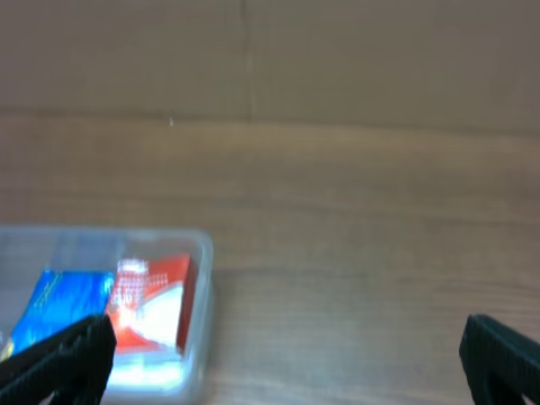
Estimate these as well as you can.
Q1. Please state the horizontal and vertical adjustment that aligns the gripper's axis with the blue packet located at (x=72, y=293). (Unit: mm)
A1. 212 millimetres left, 164 millimetres down.

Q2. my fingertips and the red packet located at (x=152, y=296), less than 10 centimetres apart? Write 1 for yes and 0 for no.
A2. 0

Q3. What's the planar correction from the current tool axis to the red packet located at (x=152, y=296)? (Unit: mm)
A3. 114 millimetres left, 135 millimetres down.

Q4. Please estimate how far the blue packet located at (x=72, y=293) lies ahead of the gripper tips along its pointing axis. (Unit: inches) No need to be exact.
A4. 9 inches.

